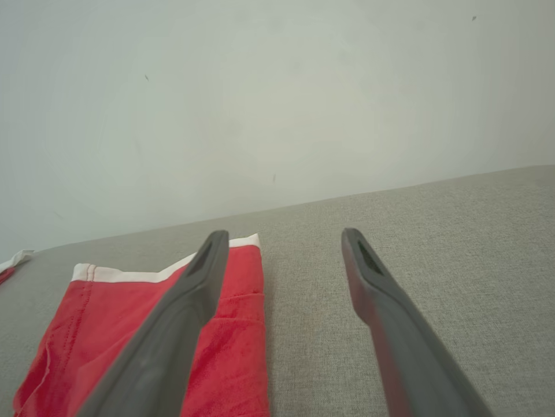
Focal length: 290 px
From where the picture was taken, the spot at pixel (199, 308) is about 3.2 inches away.
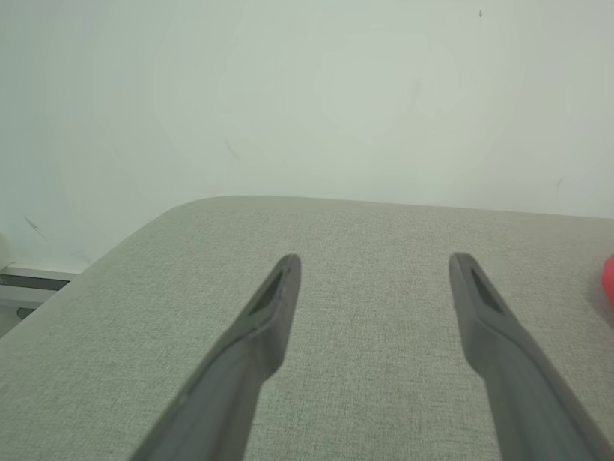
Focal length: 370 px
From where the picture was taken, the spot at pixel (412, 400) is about 8.5 inches away.
